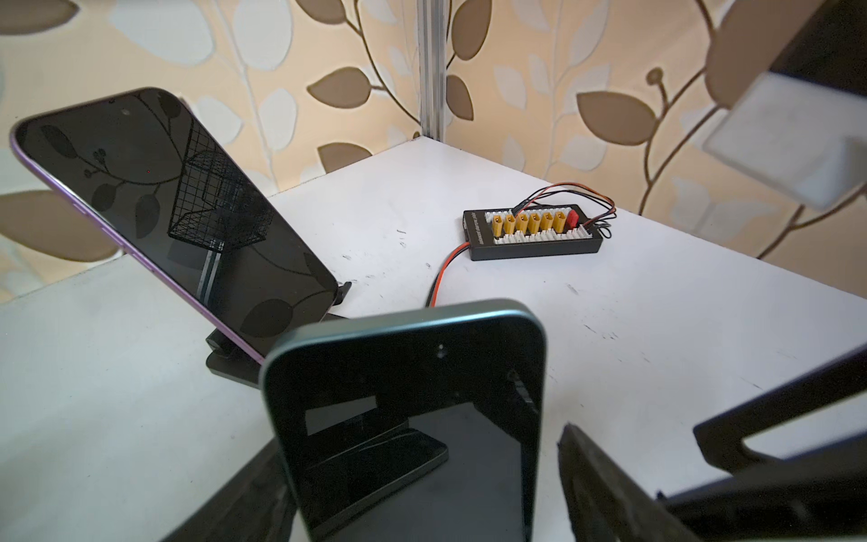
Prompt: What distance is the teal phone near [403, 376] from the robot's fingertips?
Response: The teal phone near [403, 376] is 34 mm away.

